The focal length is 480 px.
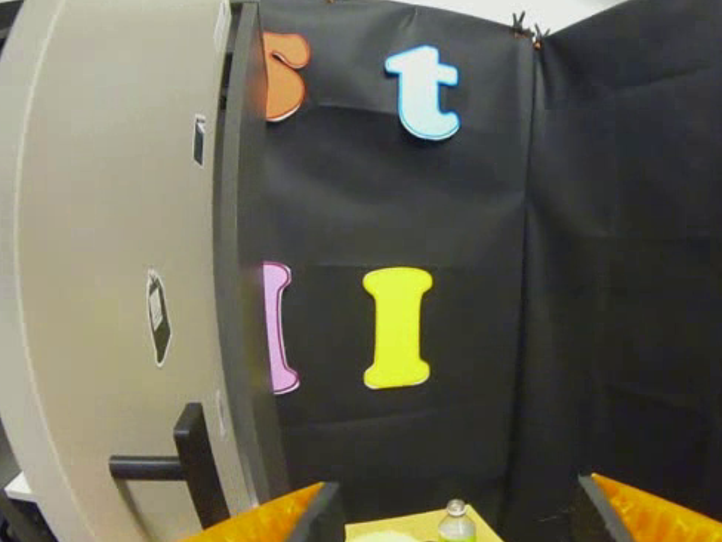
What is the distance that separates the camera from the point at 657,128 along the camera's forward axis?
74.0cm

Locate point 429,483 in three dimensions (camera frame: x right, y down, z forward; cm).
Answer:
(15.2, 61.7, 111.3)

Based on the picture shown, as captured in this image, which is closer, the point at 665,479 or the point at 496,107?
the point at 665,479

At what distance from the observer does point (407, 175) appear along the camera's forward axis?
103.1 centimetres

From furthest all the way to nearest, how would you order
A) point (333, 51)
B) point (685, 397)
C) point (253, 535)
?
point (333, 51) > point (685, 397) > point (253, 535)

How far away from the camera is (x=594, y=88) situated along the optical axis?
2.945ft

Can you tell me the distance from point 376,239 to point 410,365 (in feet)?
1.09

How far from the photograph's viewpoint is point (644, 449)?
0.78 m

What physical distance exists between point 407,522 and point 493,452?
0.39m

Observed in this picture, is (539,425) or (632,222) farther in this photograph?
(539,425)

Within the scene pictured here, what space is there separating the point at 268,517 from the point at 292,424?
0.96m

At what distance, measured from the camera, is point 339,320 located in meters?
1.03

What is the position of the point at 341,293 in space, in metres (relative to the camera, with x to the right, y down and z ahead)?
(-0.043, 0.055, 1.022)

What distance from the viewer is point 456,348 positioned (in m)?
1.09

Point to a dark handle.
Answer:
(170, 464)

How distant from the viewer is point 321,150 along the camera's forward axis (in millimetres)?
981

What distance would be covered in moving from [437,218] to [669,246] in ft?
1.64

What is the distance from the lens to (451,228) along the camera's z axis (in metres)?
1.07
